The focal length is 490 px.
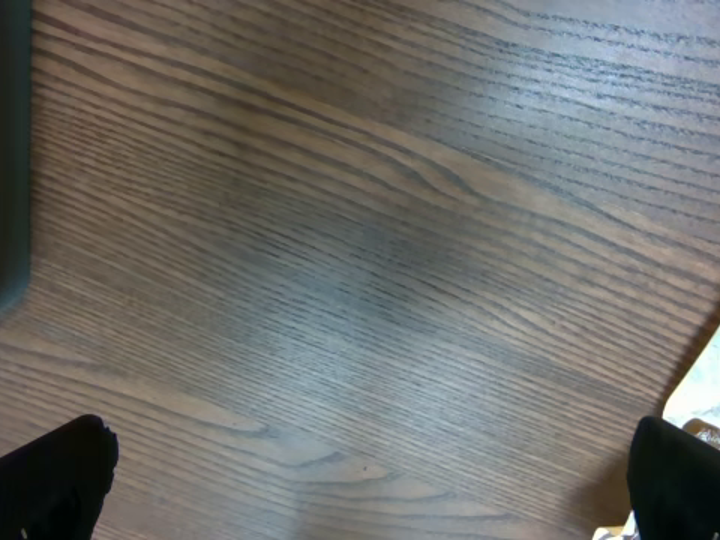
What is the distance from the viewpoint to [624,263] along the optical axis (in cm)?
18.8

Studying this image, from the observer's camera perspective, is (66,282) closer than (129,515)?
Yes

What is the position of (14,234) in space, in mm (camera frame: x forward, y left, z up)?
(213, 152, 15)

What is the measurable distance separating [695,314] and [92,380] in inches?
11.03

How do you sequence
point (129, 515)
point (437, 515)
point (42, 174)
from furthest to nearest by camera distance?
point (129, 515) → point (437, 515) → point (42, 174)

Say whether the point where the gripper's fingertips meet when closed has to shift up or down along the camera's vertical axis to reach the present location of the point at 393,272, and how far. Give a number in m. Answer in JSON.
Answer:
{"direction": "up", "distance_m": 0.033}

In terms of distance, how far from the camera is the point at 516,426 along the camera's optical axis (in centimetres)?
22.1

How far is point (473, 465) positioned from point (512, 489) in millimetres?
23

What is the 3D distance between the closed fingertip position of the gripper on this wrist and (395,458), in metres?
0.155

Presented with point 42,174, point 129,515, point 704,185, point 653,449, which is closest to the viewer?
point 653,449

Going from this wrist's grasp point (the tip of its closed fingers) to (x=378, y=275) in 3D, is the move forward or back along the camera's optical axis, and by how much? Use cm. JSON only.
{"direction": "forward", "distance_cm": 11.0}

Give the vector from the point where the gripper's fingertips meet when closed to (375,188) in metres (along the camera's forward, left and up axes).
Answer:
(0.098, -0.006, 0.066)

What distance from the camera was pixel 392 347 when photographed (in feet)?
0.711

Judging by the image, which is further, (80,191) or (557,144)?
(80,191)

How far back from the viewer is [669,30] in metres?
0.160

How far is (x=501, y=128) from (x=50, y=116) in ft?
0.599

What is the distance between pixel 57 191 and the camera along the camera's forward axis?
8.42 inches

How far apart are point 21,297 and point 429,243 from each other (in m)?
0.199

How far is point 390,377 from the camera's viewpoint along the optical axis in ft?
0.729

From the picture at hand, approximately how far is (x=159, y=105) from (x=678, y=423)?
0.252m

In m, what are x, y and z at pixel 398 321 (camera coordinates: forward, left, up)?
(0.212, -0.017, -0.023)

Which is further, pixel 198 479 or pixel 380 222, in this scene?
pixel 198 479

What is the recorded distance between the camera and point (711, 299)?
7.40 inches

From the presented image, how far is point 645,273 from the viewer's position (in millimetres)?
189

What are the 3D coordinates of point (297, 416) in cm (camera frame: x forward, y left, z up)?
(23.7, 3.0, -7.1)

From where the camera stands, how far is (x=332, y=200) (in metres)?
0.197
